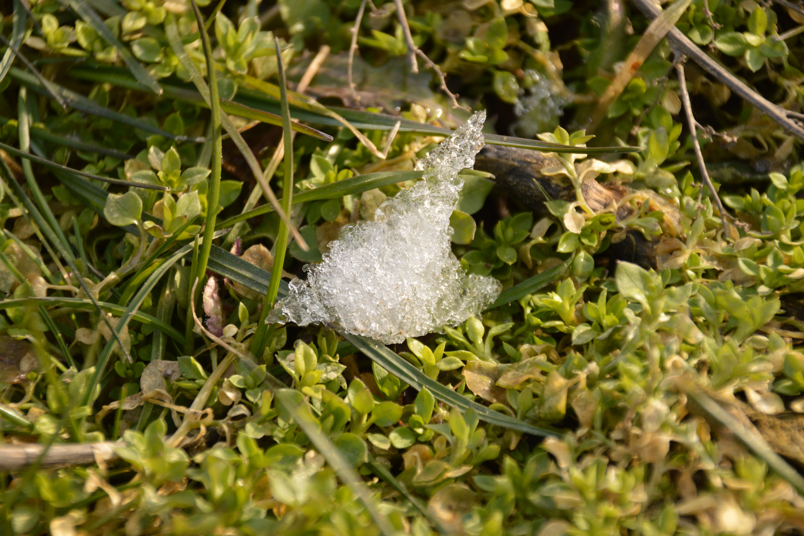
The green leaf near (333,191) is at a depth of 13.8 centimeters.
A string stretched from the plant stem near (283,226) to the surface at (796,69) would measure 12.0 centimeters.
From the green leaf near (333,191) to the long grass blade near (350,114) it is 2.3 centimeters.
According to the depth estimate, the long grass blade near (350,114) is 15.3 centimeters from the camera.
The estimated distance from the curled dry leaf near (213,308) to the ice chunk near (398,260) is 3.6 centimeters.
